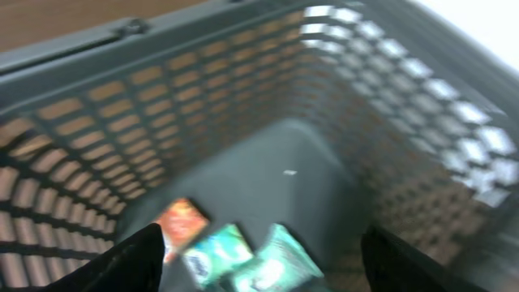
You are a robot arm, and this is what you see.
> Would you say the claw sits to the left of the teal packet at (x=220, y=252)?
Nope
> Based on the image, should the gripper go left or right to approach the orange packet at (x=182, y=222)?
Left
